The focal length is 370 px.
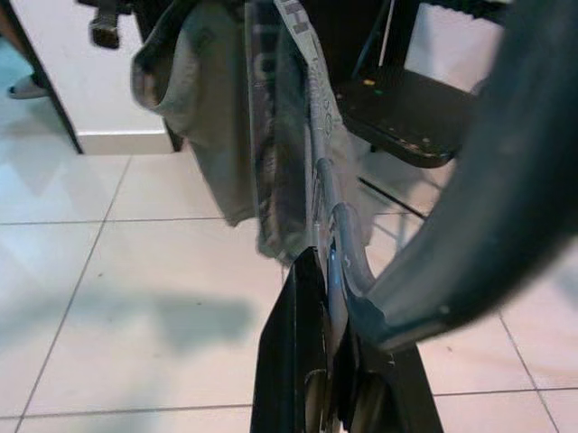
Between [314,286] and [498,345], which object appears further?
[498,345]

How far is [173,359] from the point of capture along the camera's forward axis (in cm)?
79.8

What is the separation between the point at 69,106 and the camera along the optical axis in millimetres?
1111

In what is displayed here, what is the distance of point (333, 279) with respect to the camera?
8.5 centimetres

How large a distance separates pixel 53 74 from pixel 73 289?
61.0 centimetres

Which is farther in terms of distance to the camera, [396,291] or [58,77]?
[58,77]

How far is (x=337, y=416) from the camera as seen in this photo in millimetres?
71

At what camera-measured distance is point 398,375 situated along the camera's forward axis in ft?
0.22

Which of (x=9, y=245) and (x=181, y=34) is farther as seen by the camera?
(x=9, y=245)

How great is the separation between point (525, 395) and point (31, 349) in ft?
3.44

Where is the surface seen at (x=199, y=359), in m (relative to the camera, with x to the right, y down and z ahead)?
(-0.198, 0.320, 0.796)

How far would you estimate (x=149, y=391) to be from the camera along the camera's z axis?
0.76 metres

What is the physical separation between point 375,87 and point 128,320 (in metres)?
0.82

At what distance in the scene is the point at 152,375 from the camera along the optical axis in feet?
2.55

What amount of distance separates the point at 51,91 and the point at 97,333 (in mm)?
721

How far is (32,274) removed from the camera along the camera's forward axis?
36.49 inches

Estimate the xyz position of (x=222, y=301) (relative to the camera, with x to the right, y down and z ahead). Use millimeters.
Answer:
(-162, 214, 878)

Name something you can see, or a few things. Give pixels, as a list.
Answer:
- garment (235,117)
- hanger wire (334,216)
